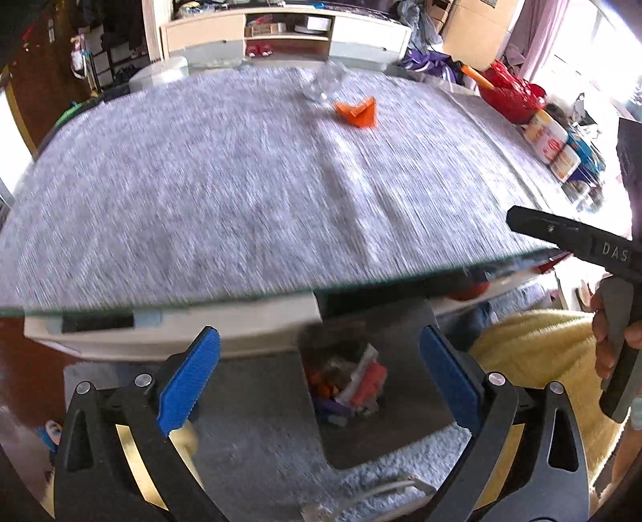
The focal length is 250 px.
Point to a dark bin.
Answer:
(405, 408)

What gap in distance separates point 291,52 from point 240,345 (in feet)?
5.482

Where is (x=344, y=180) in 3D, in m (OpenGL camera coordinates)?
(0.019, 0.063, -0.192)

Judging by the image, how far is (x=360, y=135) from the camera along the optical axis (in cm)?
23.6

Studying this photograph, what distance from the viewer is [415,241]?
0.174 m

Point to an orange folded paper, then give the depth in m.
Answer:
[358,112], 0.231 m

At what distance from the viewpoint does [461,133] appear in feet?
0.965

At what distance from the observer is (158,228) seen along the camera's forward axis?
0.151 m

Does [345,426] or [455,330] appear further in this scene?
[455,330]

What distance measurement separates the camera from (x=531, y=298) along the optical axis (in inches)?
25.08

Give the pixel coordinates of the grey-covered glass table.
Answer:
(240, 200)

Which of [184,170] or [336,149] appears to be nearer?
[184,170]

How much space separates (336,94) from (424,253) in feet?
0.833

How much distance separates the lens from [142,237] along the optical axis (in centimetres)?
14.6

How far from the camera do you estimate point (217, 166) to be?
0.188m

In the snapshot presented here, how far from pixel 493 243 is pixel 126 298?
0.297 metres

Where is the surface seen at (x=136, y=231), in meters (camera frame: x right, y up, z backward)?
(-0.139, 0.021, -0.148)

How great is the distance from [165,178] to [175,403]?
7.25 inches

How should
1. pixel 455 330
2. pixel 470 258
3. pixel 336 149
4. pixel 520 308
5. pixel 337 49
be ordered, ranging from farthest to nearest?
pixel 337 49 → pixel 520 308 → pixel 455 330 → pixel 336 149 → pixel 470 258

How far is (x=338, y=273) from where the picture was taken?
0.502ft
